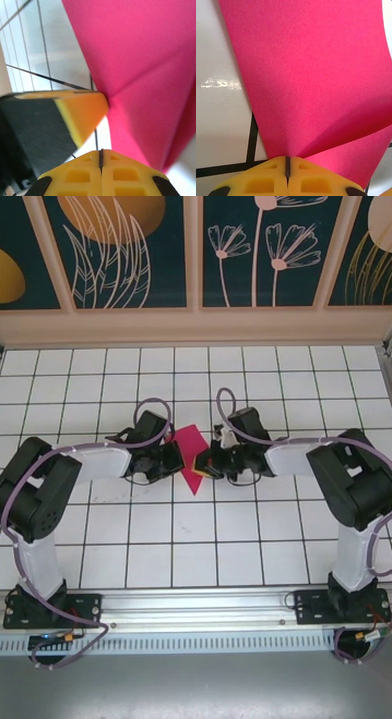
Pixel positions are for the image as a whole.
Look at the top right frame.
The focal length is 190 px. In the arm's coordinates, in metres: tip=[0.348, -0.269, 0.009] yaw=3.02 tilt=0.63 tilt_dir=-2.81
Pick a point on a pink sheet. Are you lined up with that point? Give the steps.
Pink sheet: at (314, 78)
Going straight down, the gripper lands at: (287, 165)
Gap right in the image ≈ 0.015 m
Gap up in the image ≈ 0.043 m
Image right, in the arm's axes = (cos(yaw), sin(yaw)) = (cos(3.02), sin(3.02)) = (-0.993, 0.121)
Image up, in the arm's axes = (-sin(yaw), cos(yaw)) = (-0.121, -0.993)
Move = gap right · image right + gap up · image up = 0.015 · (-0.993, 0.121) + 0.043 · (-0.121, -0.993) = (-0.020, -0.041) m
Target = tip + move = (0.348, -0.269) + (-0.020, -0.041) = (0.328, -0.310) m
Distance to move = √((-0.020)² + (-0.041)²) = 0.046 m
Lined up (within 0.02 m)? 0.046 ≥ 0.02, so no
